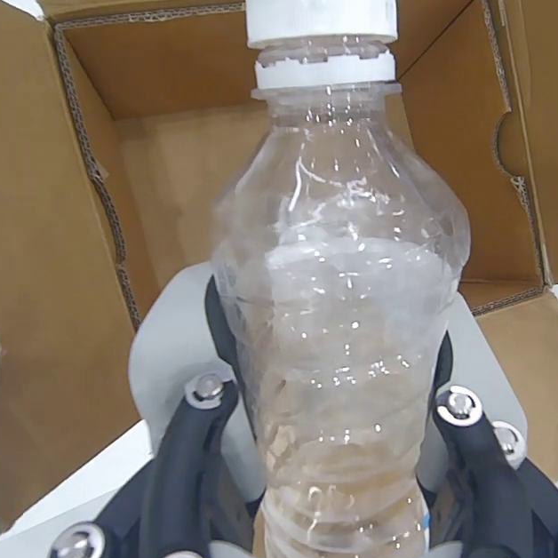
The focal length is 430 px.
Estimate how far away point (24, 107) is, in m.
0.201
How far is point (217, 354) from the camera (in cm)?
10.2
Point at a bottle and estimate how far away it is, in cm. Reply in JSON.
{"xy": [338, 249], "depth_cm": 9.0}
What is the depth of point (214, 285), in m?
0.119
